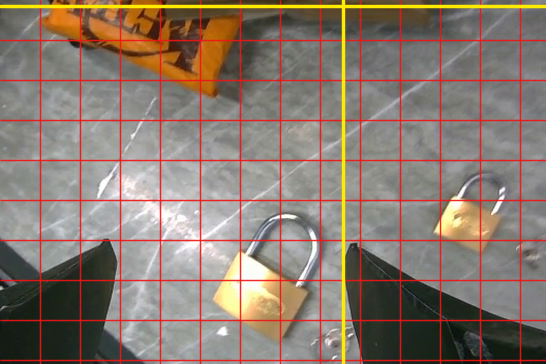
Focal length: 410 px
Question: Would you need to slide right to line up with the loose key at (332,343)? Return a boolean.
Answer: true

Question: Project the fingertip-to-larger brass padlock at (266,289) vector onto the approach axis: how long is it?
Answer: Something like 0.078 m.

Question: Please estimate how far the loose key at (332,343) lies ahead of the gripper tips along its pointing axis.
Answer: Roughly 0.045 m ahead of the tips.

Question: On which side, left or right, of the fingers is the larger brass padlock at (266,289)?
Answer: Hmm, right.

